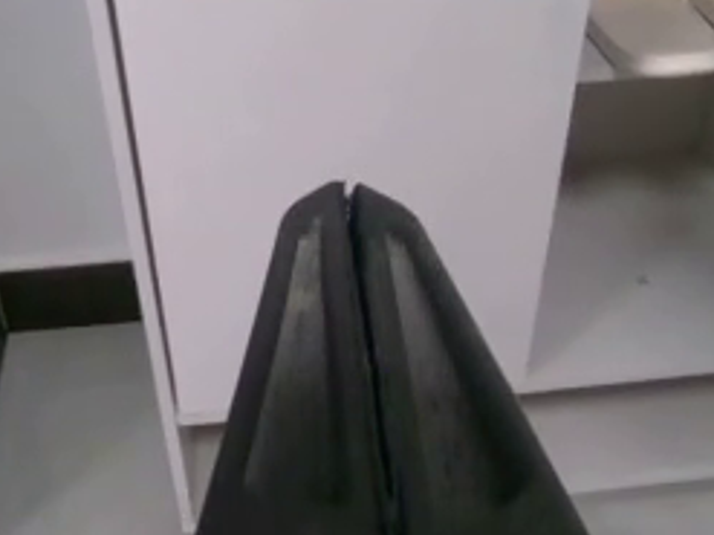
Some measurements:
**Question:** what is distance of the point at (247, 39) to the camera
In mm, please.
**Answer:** 491 mm from the camera.

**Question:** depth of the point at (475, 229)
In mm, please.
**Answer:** The point at (475, 229) sits about 599 mm away.

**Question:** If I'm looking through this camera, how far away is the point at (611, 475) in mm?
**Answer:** That's 789 mm.

